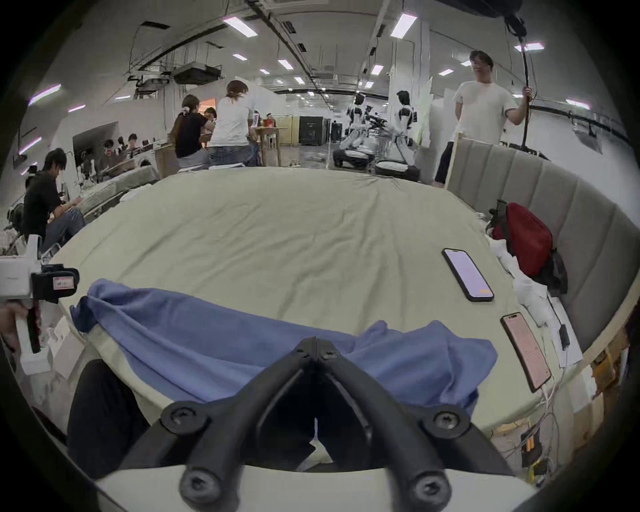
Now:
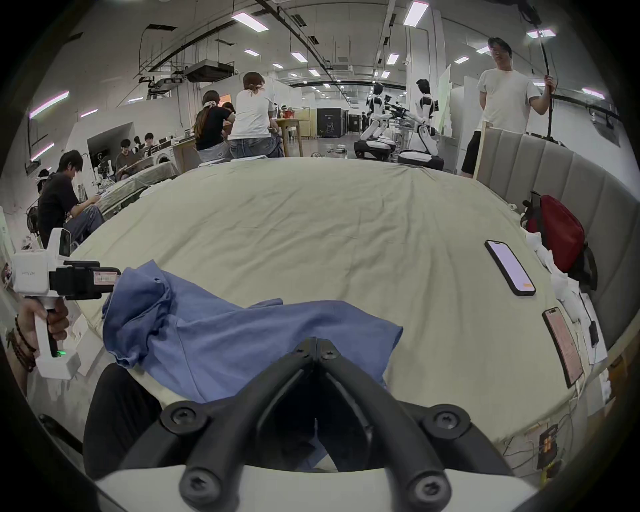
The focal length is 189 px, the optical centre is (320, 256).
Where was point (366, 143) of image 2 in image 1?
[344, 152]
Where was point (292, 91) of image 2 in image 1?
[277, 98]
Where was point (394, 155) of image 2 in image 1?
[373, 164]
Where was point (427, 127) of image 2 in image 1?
[405, 138]
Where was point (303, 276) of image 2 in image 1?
[256, 282]
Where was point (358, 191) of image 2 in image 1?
[322, 203]
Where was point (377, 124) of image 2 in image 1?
[356, 134]
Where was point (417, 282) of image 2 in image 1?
[363, 289]
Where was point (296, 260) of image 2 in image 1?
[252, 269]
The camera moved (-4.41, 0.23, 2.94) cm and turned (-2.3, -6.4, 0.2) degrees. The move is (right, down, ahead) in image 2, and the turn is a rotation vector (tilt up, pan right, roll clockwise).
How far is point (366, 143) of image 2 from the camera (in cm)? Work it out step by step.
In image 1: (344, 152)
Lens distortion: too large to triangulate
Depth by eye ≈ 304.8 cm
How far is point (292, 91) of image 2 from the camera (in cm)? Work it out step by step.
In image 1: (277, 98)
Lens distortion: too large to triangulate
Depth by eye ≈ 552.7 cm
